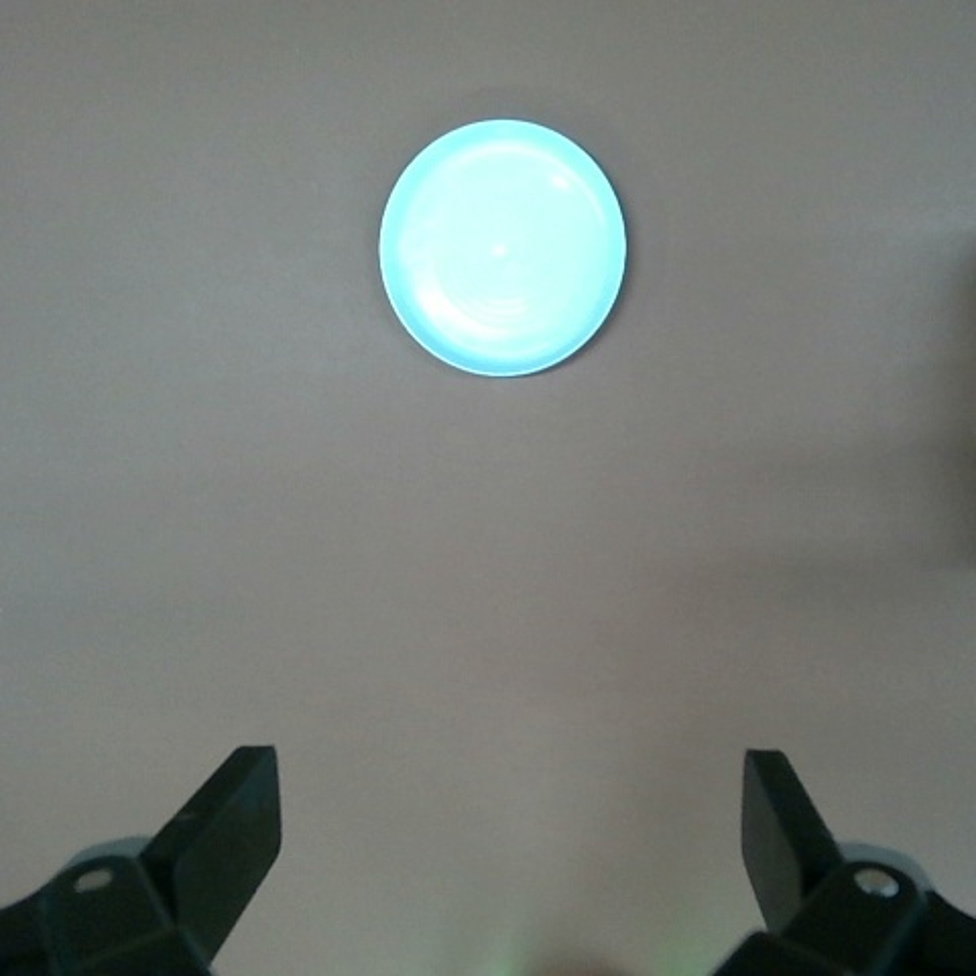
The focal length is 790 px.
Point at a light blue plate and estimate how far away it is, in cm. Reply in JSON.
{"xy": [501, 224], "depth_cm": 59.4}
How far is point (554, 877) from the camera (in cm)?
68.4
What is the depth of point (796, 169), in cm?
57.8
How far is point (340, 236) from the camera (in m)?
0.610
